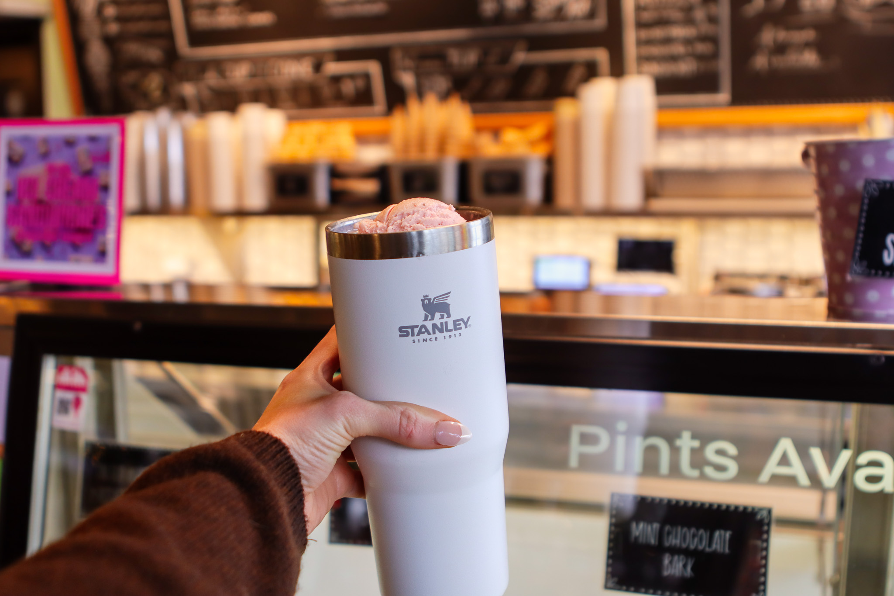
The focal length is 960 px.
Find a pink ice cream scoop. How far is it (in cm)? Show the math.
Pixel: (411, 217)
Edge pixels: (354, 224), (461, 215)
Apparent size = sqrt((461 - 354)^2 + (224 - 215)^2) = 107 px
True size: about 7.1 cm
Depth = focal length * true size / apparent size = 960 * 7.1 / 107 = 63.7 cm
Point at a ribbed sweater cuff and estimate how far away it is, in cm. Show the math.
Pixel: (280, 475)
Edge pixels: (256, 431), (307, 544)
Apparent size = sqrt((307 - 256)^2 + (544 - 431)^2) = 124 px
True size: about 8.2 cm
Depth = focal length * true size / apparent size = 960 * 8.2 / 124 = 63.5 cm
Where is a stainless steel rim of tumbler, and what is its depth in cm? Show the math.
Pixel: (410, 239)
Edge pixels: (326, 245), (493, 231)
Apparent size = sqrt((493 - 326)^2 + (245 - 231)^2) = 168 px
True size: about 10.4 cm
Depth = focal length * true size / apparent size = 960 * 10.4 / 168 = 59.4 cm
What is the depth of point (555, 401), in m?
0.858
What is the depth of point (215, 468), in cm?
61.1
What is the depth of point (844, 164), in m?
0.747
